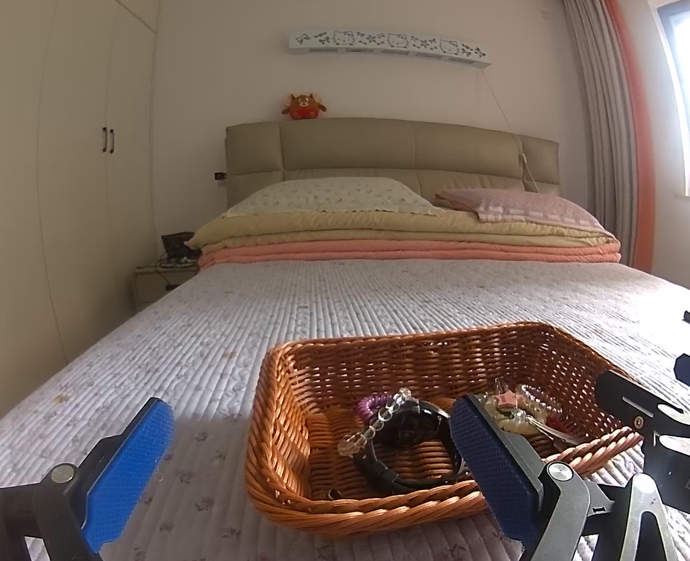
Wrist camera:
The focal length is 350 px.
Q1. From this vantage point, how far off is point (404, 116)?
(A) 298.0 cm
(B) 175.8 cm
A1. B

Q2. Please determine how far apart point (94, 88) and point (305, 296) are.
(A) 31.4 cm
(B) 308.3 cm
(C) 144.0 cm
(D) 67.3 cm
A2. C

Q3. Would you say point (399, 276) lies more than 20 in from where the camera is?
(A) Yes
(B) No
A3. A

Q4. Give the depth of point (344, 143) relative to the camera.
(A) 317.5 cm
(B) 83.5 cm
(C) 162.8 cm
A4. C

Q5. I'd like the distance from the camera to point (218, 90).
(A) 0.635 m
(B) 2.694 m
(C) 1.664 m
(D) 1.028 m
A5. C

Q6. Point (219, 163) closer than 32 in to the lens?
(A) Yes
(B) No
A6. B

